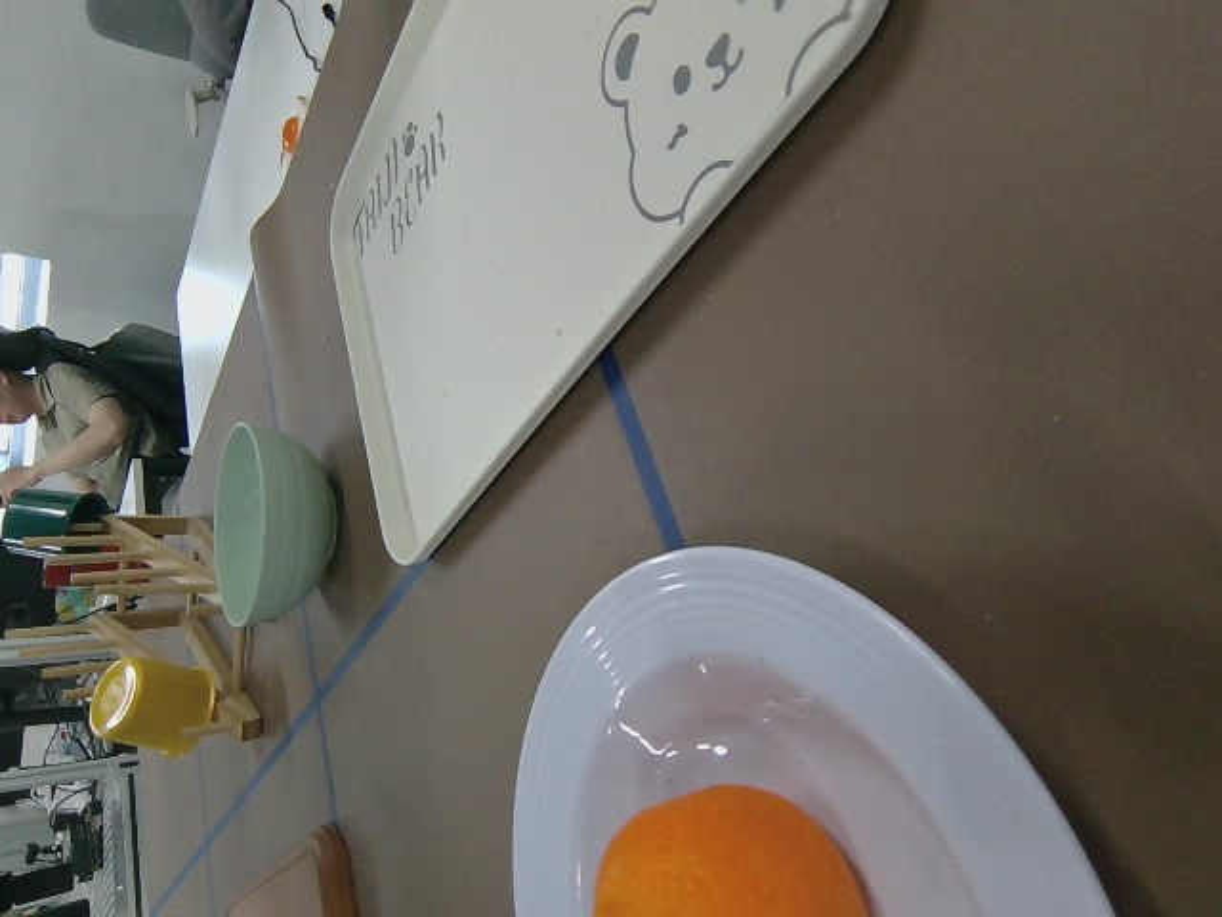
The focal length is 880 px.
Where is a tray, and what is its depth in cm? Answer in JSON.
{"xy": [548, 148], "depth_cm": 37.6}
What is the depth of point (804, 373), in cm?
26.0
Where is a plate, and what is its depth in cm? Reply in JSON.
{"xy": [722, 663], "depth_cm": 24.7}
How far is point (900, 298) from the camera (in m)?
0.23
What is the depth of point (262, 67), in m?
1.19
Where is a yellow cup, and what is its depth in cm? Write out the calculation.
Location: (146, 698)
Opposite edges: (96, 690), (209, 718)
Span in pixels = √((209 - 96)² + (718 - 690)²) = 116 px
Real span ≈ 9.2 cm
Depth = focal length × real span / span in pixels = 880 × 9.2 / 116 = 69.8 cm
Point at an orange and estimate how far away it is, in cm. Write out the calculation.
Location: (718, 851)
Opposite edges: (608, 851), (839, 851)
Span in pixels = 839 - 608 = 231 px
Real span ≈ 6.1 cm
Depth = focal length × real span / span in pixels = 880 × 6.1 / 231 = 23.2 cm
